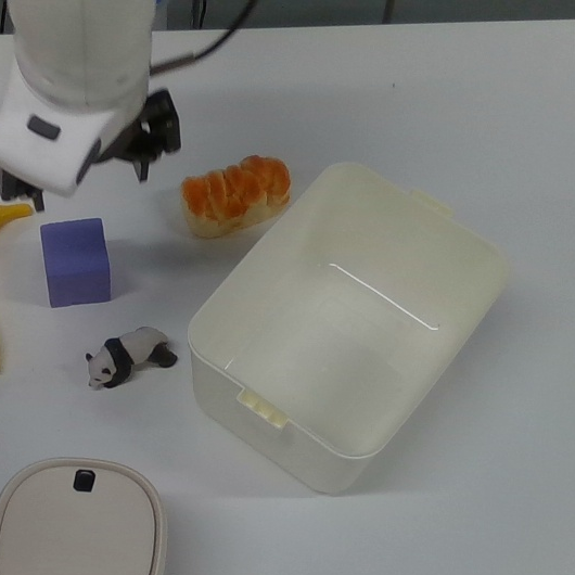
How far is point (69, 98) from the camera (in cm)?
60.5
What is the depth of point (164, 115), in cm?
73.9
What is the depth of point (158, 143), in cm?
78.9
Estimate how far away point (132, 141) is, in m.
0.773
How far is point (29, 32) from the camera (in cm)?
55.0
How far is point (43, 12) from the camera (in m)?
0.525
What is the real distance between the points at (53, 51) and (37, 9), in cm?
3.4
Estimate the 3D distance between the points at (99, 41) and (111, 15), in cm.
2.1
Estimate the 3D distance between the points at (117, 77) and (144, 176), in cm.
23.3
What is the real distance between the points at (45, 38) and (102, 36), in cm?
3.3
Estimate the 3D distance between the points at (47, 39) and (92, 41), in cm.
2.7
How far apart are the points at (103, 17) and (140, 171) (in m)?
0.295
